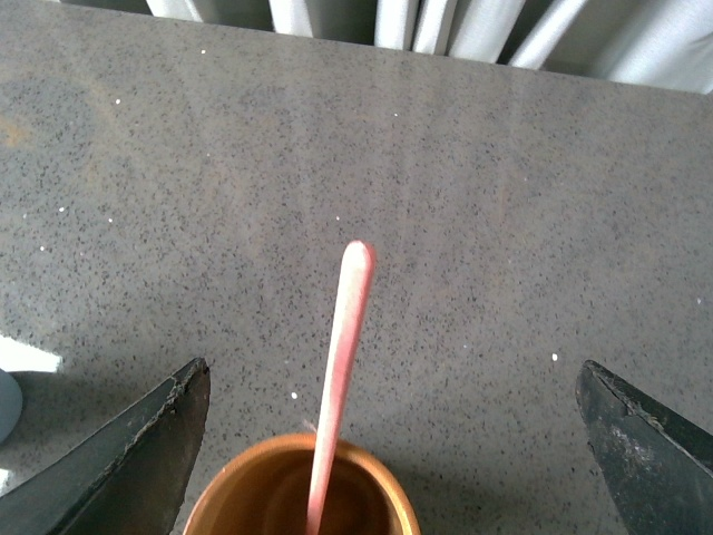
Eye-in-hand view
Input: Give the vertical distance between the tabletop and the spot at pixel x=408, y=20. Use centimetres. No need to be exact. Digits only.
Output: 3
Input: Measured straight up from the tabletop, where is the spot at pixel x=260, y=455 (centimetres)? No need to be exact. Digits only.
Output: 13
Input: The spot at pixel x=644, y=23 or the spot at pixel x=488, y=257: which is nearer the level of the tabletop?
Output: spot at pixel x=488, y=257
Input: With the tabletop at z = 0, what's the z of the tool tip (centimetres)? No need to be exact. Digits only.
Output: 20
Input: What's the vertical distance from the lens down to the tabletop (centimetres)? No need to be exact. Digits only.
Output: 30
